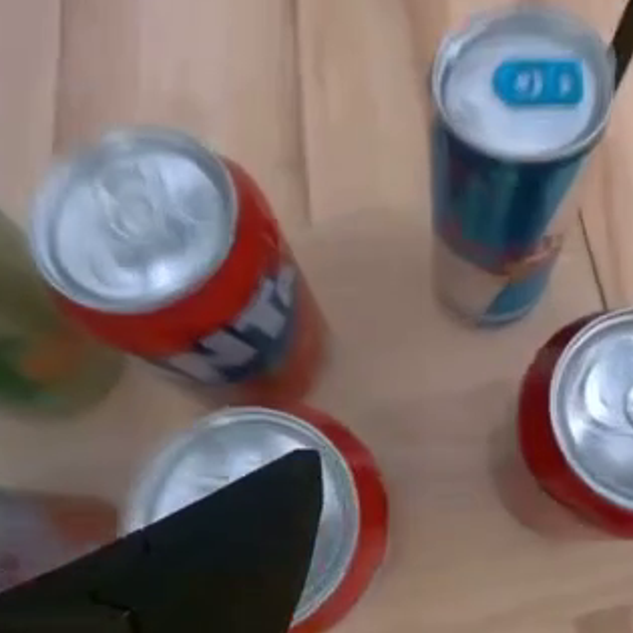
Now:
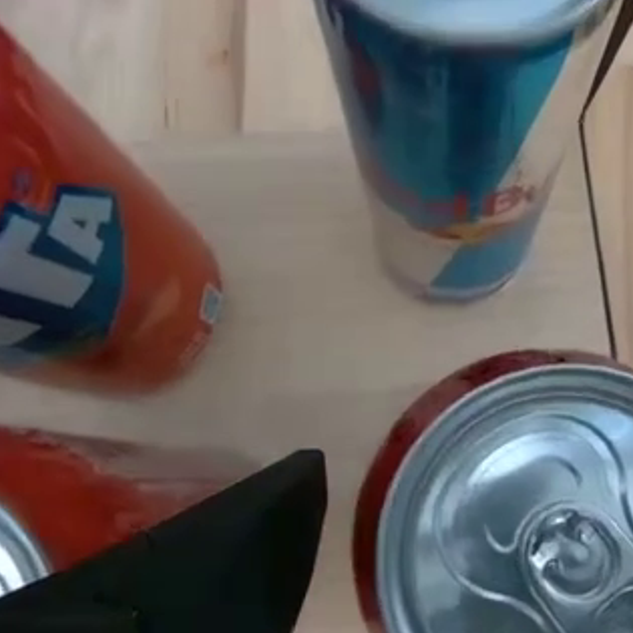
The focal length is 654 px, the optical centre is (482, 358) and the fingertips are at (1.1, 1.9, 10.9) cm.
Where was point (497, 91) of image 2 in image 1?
[543, 184]
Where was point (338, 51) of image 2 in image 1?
[441, 164]
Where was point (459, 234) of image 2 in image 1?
[509, 271]
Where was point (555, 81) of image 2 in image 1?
[575, 175]
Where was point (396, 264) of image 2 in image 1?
[456, 301]
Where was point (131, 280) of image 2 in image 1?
[297, 320]
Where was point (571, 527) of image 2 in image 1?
out of view
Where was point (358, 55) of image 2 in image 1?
[456, 167]
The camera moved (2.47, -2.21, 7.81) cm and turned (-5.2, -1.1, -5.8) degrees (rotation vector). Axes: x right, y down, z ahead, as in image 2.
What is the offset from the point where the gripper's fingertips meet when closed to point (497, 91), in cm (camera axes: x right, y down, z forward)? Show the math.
Match in image 1: (543, 184)
Lens distortion: small
Corrected for the turn = (543, 184) rotated by (5.2, 1.1, 5.8) degrees = (578, 126)
Parallax in x = 578 - 497 = 81 px
Pixels from centre = 578 - 482 = 96 px
Depth = (focal length * move right - pixels from centre * move ahead) / parallax = (654 * 2.47 - 96 * 7.81) / 81 = (1615.38 - 749.76) / 81 = 865.62 / 81 = 10.7 cm
Right of the camera = (x - centre x) * depth / focal length = (497 - 482) * 10.7 / 654 = 0.2 cm
Down from the camera = (y - centre y) * depth / focal length = (91 - 358) * 10.7 / 654 = -4.4 cm
Offset = (right, down, depth) - fingertips = (0.2, -4.4, 10.7) - (1.1, 1.9, 10.9) = (-0.9, -6.3, -0.2) cm
Is that point where the fingertips would close? no
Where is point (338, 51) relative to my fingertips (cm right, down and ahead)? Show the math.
Match in image 1: (441, 164)
Lens distortion: small
Corrected for the turn = (441, 164) rotated by (5.2, 1.1, 5.8) degrees = (476, 95)
Parallax in x = 476 - 338 = 138 px
Pixels from centre = 476 - 482 = -6 px
Depth = (focal length * move right - pixels from centre * move ahead) / parallax = (654 * 2.47 - (-6) * 7.81) / 138 = (1615.38 - (-46.86)) / 138 = 1662.24 / 138 = 12.0 cm
Right of the camera = (x - centre x) * depth / focal length = (338 - 482) * 12.0 / 654 = -2.6 cm
Down from the camera = (y - centre y) * depth / focal length = (51 - 358) * 12.0 / 654 = -5.6 cm
Offset = (right, down, depth) - fingertips = (-2.6, -5.6, 12.0) - (1.1, 1.9, 10.9) = (-3.7, -7.5, 1.1) cm
Is that point where the fingertips would close? no
